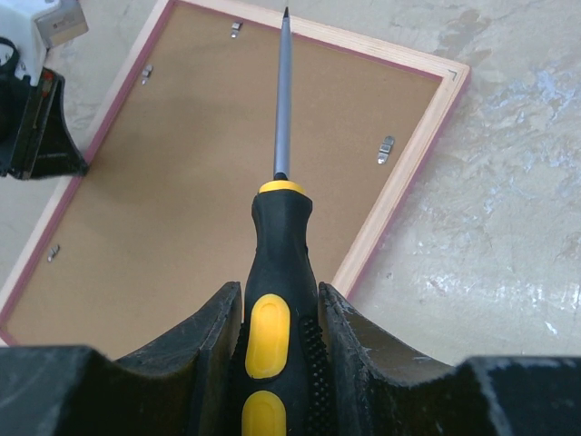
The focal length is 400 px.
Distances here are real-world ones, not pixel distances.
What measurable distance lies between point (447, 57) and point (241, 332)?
0.977 ft

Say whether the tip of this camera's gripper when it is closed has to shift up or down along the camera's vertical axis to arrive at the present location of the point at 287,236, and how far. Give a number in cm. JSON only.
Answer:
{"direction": "up", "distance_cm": 2.2}

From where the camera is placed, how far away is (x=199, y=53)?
16.29 inches

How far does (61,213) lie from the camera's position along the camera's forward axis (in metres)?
0.435

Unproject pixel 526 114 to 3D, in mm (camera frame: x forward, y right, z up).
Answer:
(287, 172, 75)

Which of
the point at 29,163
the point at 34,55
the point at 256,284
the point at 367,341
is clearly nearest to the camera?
the point at 367,341

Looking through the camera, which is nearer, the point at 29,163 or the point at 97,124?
the point at 29,163

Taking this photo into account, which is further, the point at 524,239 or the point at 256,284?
the point at 524,239

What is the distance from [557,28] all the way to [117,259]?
42.4 cm

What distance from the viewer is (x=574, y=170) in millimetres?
268

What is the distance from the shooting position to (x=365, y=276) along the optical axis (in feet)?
1.002

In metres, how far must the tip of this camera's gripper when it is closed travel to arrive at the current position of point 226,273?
0.201

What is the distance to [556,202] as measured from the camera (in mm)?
268

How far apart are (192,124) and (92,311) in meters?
0.211

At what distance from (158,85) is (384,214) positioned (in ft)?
0.923

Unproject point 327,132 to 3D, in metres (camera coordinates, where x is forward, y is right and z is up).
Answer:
(0.342, 0.032, 0.074)

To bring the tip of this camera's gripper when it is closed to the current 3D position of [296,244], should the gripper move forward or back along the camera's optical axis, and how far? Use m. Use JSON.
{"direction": "back", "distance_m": 0.022}

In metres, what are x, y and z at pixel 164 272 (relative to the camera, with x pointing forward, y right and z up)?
(0.365, -0.117, -0.051)

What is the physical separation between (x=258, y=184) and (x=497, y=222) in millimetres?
191

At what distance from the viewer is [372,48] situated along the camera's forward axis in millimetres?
343

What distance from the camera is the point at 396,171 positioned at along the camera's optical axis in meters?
0.313

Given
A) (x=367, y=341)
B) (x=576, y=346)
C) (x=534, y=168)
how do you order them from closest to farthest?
(x=367, y=341)
(x=576, y=346)
(x=534, y=168)

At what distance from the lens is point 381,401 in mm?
53

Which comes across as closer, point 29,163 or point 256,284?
point 256,284

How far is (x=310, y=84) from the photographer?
0.358 meters

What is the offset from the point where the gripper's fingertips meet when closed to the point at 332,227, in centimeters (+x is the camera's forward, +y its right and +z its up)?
(17.3, 3.7, 2.0)

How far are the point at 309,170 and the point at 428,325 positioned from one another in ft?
0.511
